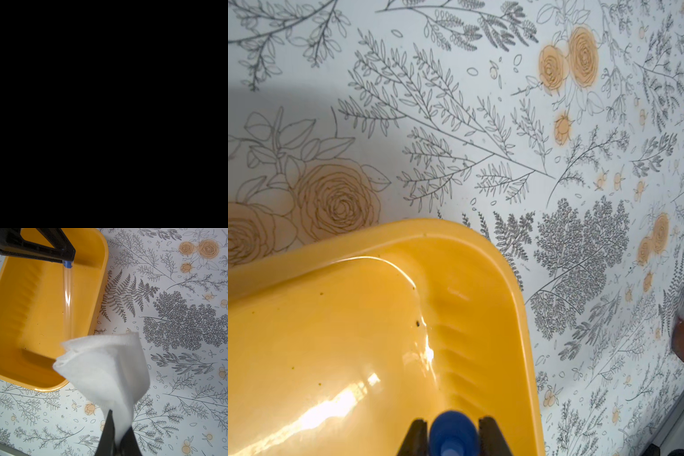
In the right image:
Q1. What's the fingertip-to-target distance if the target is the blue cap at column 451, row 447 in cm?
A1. about 1.4 centimeters

